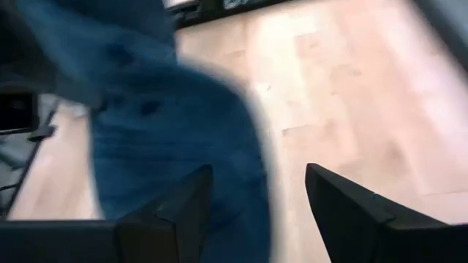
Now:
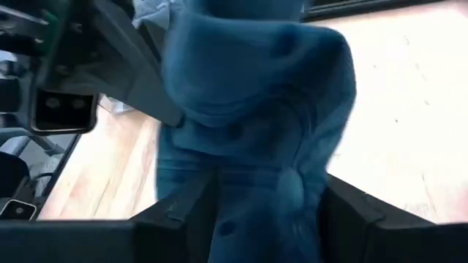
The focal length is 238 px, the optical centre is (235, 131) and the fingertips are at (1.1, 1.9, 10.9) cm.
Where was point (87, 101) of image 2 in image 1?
[26, 101]
